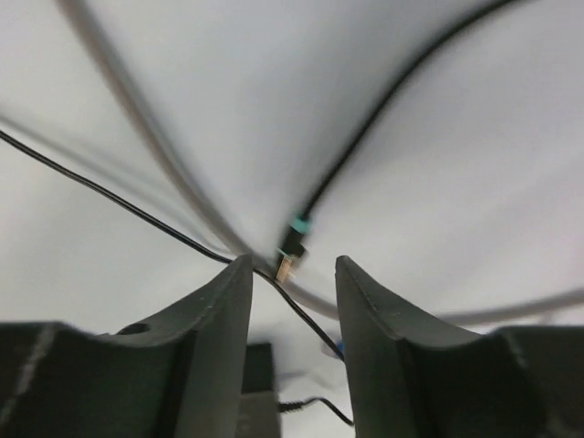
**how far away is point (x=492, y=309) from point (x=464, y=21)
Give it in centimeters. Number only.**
17.6

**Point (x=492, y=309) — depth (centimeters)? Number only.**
23.4

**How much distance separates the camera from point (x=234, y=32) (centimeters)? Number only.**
14.6

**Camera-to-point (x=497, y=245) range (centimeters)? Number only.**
20.9

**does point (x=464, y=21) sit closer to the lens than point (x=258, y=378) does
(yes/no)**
yes

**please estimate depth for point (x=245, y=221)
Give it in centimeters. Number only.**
18.8

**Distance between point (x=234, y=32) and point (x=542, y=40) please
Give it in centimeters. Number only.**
13.6

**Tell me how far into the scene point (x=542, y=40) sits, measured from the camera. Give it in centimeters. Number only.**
15.7

